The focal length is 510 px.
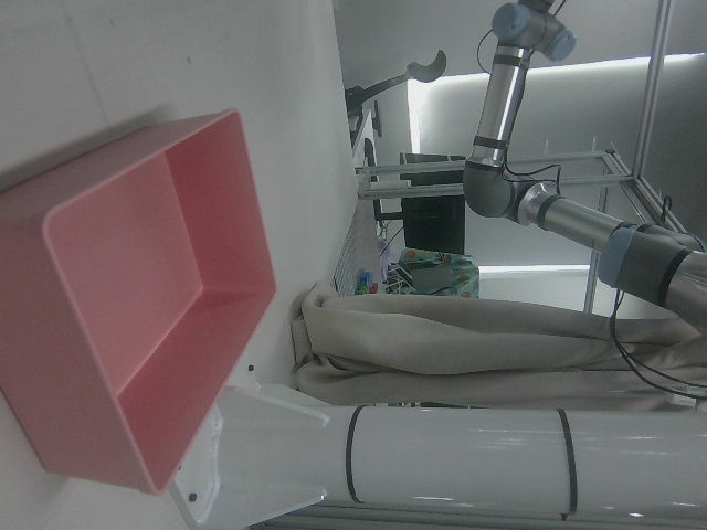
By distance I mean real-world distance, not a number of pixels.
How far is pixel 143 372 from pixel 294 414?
8.19 inches

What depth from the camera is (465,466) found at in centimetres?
60.3

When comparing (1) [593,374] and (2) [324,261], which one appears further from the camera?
(2) [324,261]

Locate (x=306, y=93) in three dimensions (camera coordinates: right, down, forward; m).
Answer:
(-0.117, -0.401, 1.204)

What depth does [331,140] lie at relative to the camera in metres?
1.449

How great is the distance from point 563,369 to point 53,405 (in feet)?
2.994

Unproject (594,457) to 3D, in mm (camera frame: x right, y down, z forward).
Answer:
(269, 220, 574)

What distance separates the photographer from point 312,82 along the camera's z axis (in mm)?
1251

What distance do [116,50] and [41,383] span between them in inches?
13.44

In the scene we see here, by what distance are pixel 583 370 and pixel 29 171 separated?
977 mm

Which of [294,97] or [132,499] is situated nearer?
[132,499]

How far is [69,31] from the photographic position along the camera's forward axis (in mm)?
451

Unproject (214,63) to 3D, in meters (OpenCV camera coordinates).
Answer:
(-0.203, -0.287, 0.734)

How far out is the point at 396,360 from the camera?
98.9cm

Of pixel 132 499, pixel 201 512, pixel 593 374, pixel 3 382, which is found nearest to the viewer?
pixel 3 382

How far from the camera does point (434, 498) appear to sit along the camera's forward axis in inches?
24.34

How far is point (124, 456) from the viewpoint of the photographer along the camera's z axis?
1.224 feet

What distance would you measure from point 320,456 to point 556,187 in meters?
0.958

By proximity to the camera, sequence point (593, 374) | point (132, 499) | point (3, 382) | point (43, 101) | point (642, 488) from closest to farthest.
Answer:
point (3, 382) → point (43, 101) → point (132, 499) → point (642, 488) → point (593, 374)

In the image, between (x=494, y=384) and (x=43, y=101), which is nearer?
(x=43, y=101)

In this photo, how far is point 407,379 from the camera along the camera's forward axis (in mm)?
1012

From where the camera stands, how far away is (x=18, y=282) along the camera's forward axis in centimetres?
31.2

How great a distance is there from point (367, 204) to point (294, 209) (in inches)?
36.73
